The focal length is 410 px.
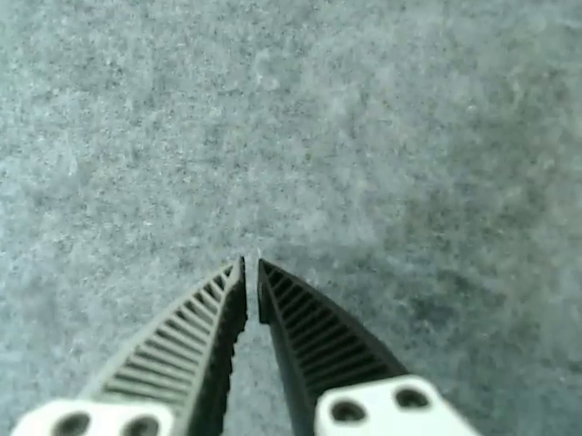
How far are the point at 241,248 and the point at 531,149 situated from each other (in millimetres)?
106

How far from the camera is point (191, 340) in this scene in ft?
0.301

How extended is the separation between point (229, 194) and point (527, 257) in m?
0.102

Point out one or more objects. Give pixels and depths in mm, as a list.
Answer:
- grey mat (408, 135): 146 mm

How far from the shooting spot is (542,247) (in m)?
0.138

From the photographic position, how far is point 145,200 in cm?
14.4

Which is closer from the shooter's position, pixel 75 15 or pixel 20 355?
pixel 20 355

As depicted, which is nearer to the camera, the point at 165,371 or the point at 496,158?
the point at 165,371

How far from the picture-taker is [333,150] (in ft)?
0.478

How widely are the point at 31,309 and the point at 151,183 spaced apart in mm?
57

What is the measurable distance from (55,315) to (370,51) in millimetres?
144

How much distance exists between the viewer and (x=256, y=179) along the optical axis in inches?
5.69

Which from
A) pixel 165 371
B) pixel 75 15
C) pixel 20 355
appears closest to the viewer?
pixel 165 371

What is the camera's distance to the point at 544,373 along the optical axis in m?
0.132

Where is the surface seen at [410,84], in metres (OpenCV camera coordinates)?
(0.047, -0.047, 0.150)

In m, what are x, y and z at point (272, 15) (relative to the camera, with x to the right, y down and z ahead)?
(-0.004, -0.076, 0.158)

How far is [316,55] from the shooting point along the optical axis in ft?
0.501

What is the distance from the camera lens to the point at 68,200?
14.5 centimetres
